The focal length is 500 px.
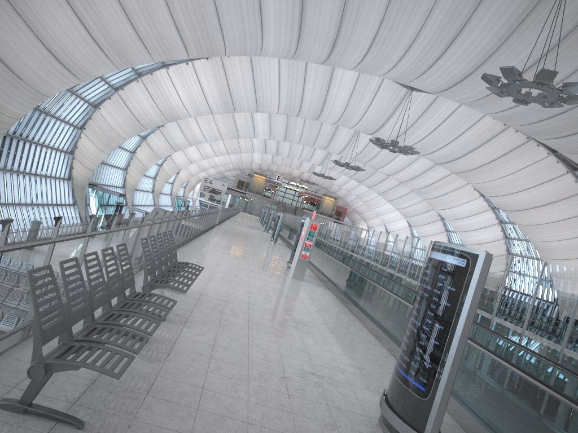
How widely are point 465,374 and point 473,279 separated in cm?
241

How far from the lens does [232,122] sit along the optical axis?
60.2m

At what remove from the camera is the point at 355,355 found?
7.49m

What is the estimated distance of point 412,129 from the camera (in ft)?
144

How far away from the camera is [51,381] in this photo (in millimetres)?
3658

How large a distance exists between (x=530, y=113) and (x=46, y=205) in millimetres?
34100

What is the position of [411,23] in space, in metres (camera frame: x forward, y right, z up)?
(24.27, 5.95, 9.37)

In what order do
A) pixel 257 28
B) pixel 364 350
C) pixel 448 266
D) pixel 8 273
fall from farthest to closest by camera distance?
pixel 257 28 → pixel 364 350 → pixel 448 266 → pixel 8 273

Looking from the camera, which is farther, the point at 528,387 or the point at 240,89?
the point at 240,89

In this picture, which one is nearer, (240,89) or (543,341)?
(543,341)

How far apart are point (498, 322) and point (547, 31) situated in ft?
64.1

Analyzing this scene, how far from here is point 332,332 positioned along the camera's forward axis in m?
8.67

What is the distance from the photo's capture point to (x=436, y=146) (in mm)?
45381

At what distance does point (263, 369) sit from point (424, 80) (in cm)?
2751

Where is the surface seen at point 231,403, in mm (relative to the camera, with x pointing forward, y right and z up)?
(4277, -490, -1604)

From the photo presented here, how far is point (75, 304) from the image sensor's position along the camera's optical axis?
358 cm

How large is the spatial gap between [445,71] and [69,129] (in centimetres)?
2902

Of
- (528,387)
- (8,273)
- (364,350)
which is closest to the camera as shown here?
(8,273)

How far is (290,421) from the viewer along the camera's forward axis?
14.1 feet

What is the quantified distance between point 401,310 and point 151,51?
76.3ft

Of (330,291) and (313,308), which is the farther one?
(330,291)

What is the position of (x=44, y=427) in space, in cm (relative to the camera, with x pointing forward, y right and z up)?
(305, -149, -128)

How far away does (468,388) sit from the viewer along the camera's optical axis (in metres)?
5.92
